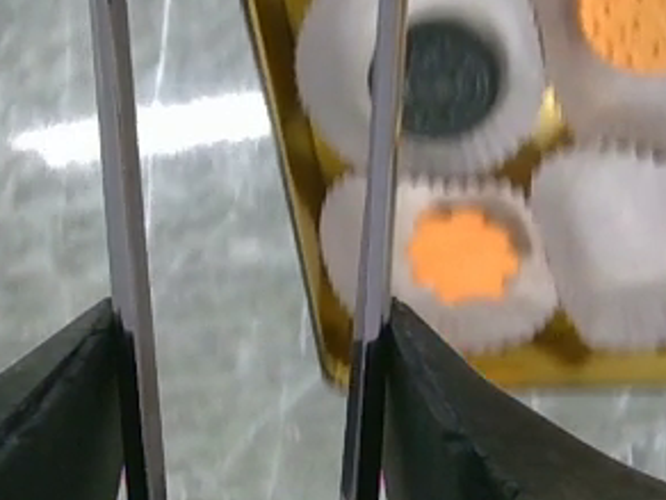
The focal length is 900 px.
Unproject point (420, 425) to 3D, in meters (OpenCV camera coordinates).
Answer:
(0.009, 0.019, 0.098)

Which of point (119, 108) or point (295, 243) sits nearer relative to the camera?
point (119, 108)

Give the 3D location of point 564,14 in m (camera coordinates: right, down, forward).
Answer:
(0.078, -0.079, 0.303)

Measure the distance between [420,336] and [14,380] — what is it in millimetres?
54

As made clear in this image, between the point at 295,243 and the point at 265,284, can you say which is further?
the point at 265,284

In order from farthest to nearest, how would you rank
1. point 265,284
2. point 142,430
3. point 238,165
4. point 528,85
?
point 265,284, point 238,165, point 528,85, point 142,430

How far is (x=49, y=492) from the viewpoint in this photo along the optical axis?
9.5 centimetres

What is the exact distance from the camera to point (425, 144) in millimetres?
335

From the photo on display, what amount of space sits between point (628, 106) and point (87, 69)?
0.690ft

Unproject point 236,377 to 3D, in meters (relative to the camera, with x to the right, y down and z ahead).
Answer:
(-0.046, 0.060, 0.426)

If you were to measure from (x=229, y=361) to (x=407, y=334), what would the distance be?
0.306 m

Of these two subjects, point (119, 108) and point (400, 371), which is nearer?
point (400, 371)

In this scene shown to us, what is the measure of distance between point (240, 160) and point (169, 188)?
36 millimetres

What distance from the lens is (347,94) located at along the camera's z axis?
33.0 centimetres

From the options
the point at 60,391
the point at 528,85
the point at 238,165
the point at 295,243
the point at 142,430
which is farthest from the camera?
the point at 238,165

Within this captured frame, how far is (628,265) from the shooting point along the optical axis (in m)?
0.351

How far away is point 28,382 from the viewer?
0.337 feet

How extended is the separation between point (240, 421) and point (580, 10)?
249 millimetres

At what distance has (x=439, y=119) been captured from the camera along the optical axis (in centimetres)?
32.7

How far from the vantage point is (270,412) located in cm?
43.2

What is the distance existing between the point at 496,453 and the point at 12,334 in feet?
1.300

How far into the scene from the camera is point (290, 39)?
30.7 cm

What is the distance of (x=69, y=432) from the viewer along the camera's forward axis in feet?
0.341
